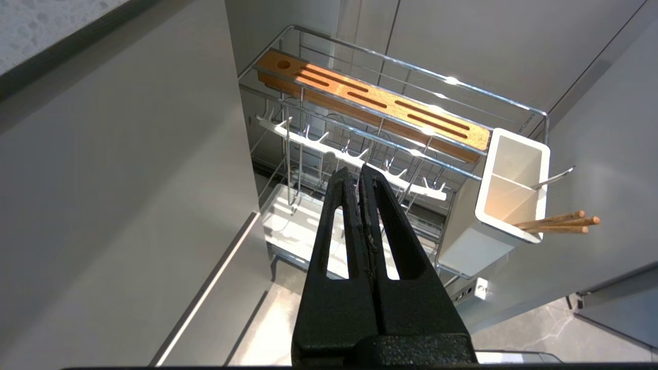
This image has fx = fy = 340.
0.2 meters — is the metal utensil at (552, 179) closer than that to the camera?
no
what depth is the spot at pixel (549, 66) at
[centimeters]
52.7 centimeters
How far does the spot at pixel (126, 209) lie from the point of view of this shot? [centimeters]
26.0 centimeters
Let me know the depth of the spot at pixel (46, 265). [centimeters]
21.0 centimeters
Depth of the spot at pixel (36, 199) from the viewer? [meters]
0.187 meters
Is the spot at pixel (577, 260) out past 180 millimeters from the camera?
yes
